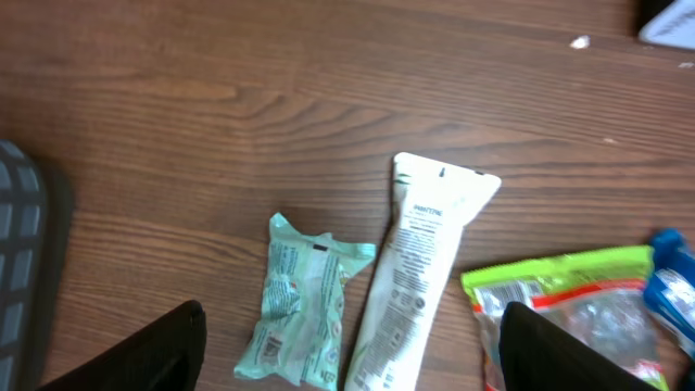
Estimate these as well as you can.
**Question:** Depth estimate for the surface at 552,199, please.
**Answer:** Looking through the camera, the surface at 552,199 is about 0.288 m away.

**Question:** Report the depth value at the surface at 204,46.
**Answer:** The estimated depth of the surface at 204,46 from the camera is 0.296 m.

**Question:** Is the surface at 294,268 at a shallower depth than the surface at 535,90? True or false?
**Answer:** true

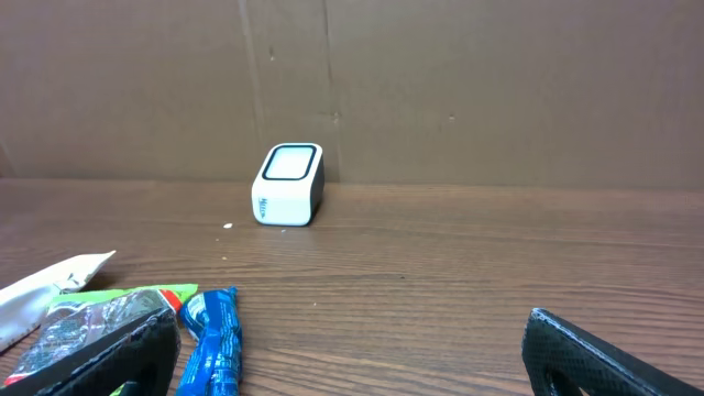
**Question:** Depth estimate for the surface at 209,194, please.
**Answer:** Looking through the camera, the surface at 209,194 is about 0.660 m away.

**Question:** Report the depth value at the surface at 81,153.
**Answer:** The estimated depth of the surface at 81,153 from the camera is 0.773 m.

**Question:** Is the surface at 519,100 at a shallower depth than the surface at 574,233? True or false?
**Answer:** false

